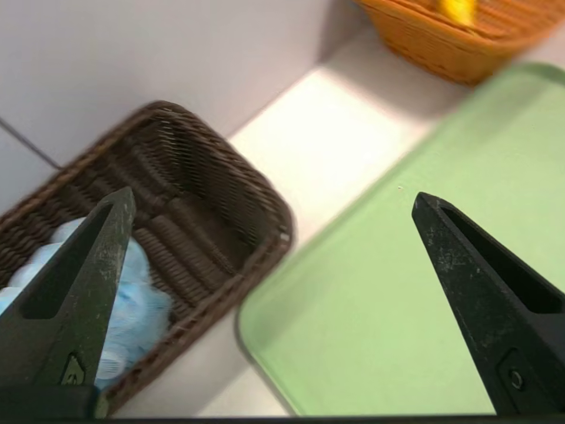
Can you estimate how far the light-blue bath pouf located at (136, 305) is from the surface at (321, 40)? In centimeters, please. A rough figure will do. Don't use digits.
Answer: Thirty-five centimetres
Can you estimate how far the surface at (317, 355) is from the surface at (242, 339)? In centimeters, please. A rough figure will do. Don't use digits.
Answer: Six centimetres
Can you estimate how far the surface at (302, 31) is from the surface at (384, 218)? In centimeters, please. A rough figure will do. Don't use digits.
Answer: Twenty-two centimetres
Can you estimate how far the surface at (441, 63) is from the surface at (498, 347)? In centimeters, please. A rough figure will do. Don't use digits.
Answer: Thirty-six centimetres
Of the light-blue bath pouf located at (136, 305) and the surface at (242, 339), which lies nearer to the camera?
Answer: The light-blue bath pouf located at (136, 305)
